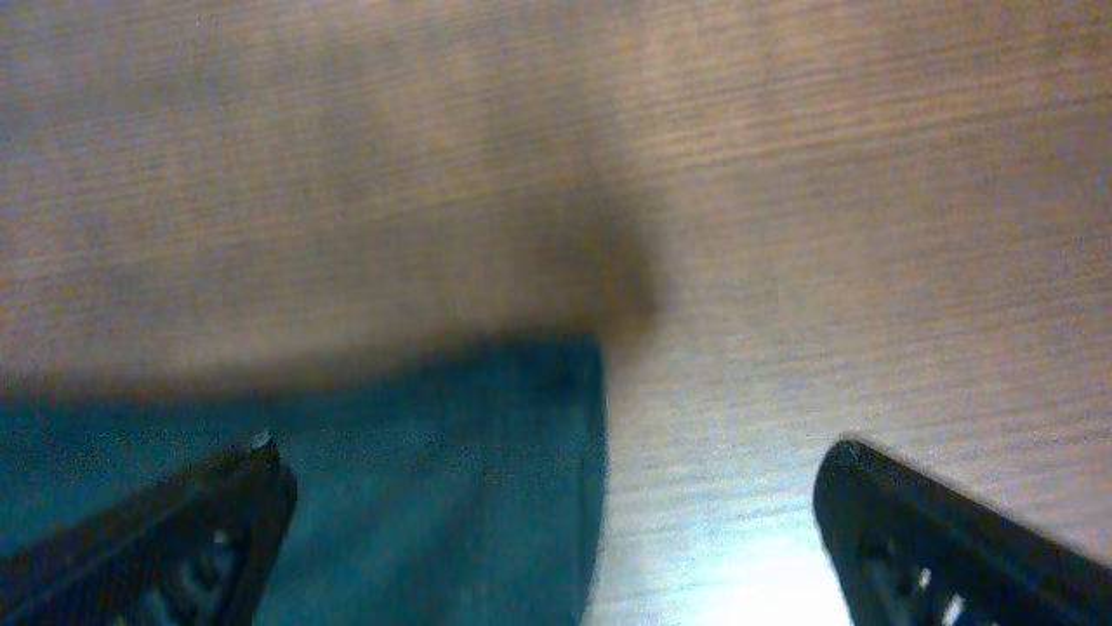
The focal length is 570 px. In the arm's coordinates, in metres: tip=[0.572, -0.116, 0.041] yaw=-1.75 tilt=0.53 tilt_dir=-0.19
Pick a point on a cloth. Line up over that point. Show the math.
Cloth: at (445, 459)
Where the gripper would land: (549, 471)
Error right in the image ≈ -0.026 m
Error up in the image ≈ 0.002 m
Image right, in the arm's axes = (cos(yaw), sin(yaw)) = (cos(-1.75), sin(-1.75)) = (-0.178, -0.984)
Image up, in the arm's axes = (-sin(yaw), cos(yaw)) = (0.984, -0.178)
Move = error right * image right + error up * image up = -0.026 * (-0.178, -0.984) + 0.002 * (0.984, -0.178) = (0.007, 0.025) m
Goal = tip + move = (0.572, -0.116) + (0.007, 0.025) = (0.579, -0.091) m
Distance to move = sqrt(0.007^2 + 0.025^2) = 0.026 m
Lined up before moving (within 0.02 m)? 0.026 >= 0.02, so no
